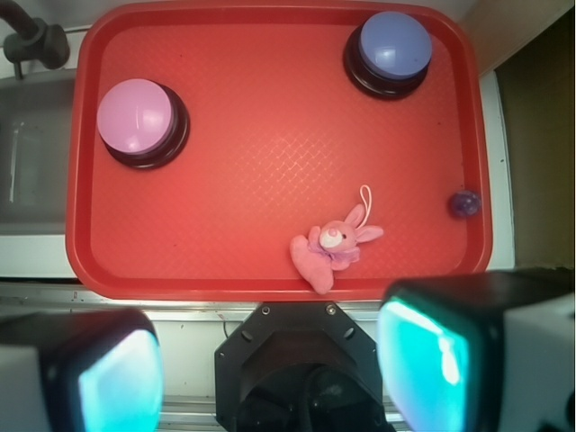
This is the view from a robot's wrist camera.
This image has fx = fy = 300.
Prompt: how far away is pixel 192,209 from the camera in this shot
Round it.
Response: That's 29 cm.

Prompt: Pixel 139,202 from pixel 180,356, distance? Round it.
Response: Estimated: 15 cm.

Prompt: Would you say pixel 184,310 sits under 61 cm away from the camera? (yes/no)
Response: Yes

